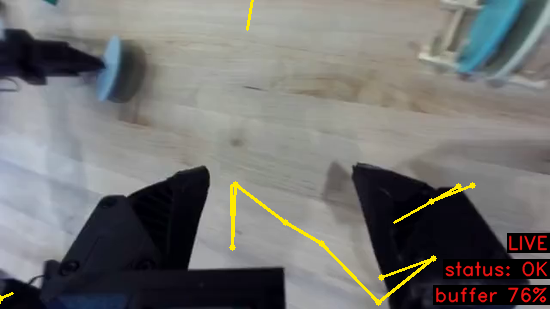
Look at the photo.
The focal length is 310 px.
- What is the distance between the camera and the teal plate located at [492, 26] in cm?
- Roughly 27.4 centimetres
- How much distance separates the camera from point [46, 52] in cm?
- Roughly 48.8 centimetres
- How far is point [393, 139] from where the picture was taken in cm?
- Roughly 38.6 centimetres
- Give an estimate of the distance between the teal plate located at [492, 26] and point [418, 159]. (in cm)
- Roughly 15.7 centimetres
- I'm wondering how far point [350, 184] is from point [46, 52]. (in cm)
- Roughly 50.1 centimetres
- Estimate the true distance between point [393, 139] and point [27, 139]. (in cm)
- Roughly 69.9 centimetres
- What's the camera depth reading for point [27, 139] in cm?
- Roughly 63.9 centimetres
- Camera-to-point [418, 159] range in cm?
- Roughly 37.4 centimetres
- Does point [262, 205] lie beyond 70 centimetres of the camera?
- No
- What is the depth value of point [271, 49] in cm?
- Roughly 45.2 centimetres
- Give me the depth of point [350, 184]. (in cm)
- Roughly 40.2 centimetres
